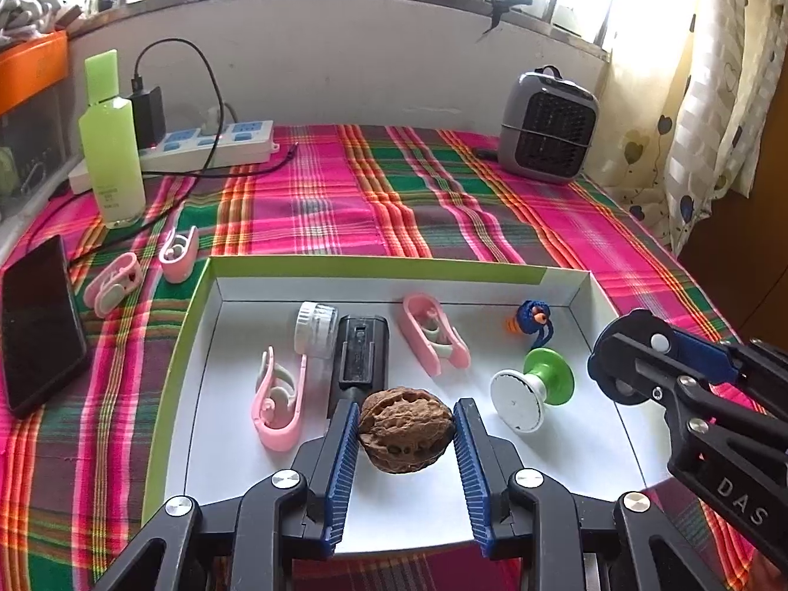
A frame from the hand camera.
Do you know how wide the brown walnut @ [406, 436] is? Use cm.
2.9
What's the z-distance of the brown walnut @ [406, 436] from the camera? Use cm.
10.2
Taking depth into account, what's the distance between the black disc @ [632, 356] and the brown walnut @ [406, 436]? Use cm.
10.2
